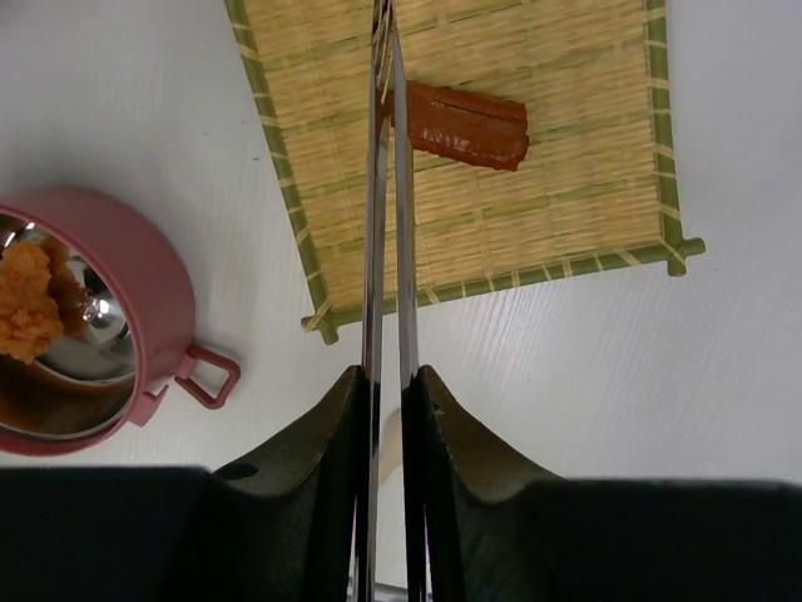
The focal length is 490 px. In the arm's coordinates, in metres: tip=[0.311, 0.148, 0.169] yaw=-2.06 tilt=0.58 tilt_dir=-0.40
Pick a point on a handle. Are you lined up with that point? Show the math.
Handle: at (196, 354)
Spot straight below the gripper: (405, 263)
Error right in the image ≈ -0.132 m
Error up in the image ≈ -0.060 m
Image right, in the arm's axes = (cos(yaw), sin(yaw)) = (cos(-2.06), sin(-2.06)) = (-0.470, -0.883)
Image up, in the arm's axes = (-sin(yaw), cos(yaw)) = (0.883, -0.470)
Move = error right · image right + error up · image up = -0.132 · (-0.470, -0.883) + (-0.060) · (0.883, -0.470) = (0.009, 0.145) m
Goal = tip + move = (0.311, 0.148) + (0.009, 0.145) = (0.320, 0.293) m
Distance to move = √(0.009² + 0.145²) = 0.145 m
Lined up (within 0.02 m)? 0.145 ≥ 0.02, so no
